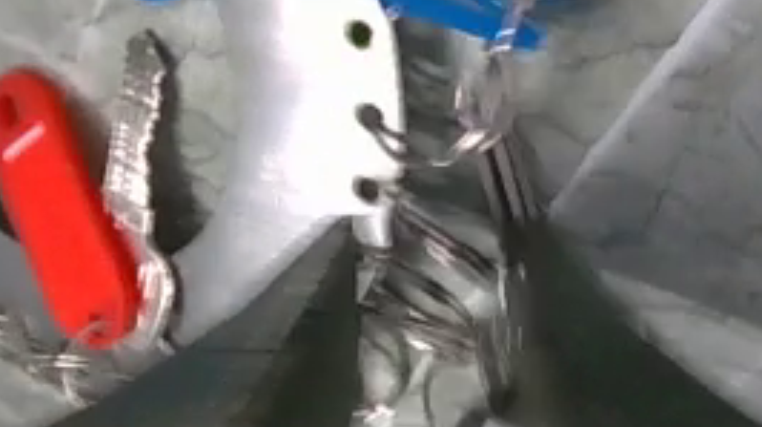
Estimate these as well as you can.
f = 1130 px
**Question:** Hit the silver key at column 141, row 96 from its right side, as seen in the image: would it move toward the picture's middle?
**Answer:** no

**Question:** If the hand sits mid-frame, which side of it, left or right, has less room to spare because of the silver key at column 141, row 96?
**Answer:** left

